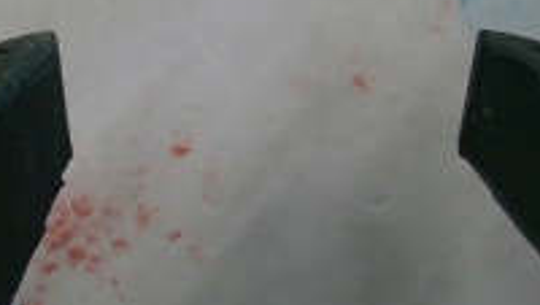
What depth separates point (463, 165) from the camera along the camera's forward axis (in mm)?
127

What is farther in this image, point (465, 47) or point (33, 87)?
point (465, 47)

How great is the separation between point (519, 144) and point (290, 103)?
0.192 ft

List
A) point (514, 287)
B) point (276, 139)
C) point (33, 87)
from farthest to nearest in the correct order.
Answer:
point (276, 139), point (514, 287), point (33, 87)

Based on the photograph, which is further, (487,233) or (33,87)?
(487,233)

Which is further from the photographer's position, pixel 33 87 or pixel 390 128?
pixel 390 128

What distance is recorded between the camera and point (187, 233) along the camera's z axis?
0.433ft

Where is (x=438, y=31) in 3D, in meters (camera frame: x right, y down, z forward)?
(0.040, -0.029, 0.142)

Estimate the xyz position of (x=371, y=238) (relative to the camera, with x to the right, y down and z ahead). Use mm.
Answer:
(21, 18, 124)

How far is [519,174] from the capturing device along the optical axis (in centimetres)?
9.5

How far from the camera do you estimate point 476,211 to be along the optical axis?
4.84 inches

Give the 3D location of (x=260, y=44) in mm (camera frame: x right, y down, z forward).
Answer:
(-3, -28, 150)

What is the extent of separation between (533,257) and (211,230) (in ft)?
0.21

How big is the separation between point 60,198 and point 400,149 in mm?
81

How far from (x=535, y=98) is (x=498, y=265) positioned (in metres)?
0.04

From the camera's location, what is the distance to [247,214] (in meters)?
0.13

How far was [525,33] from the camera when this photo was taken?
137 mm

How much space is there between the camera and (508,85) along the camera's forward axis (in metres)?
0.10

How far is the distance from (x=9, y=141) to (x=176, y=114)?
0.208 feet

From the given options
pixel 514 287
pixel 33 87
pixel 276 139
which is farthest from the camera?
pixel 276 139

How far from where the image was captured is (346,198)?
0.13 meters

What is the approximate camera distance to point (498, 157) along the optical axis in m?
0.10
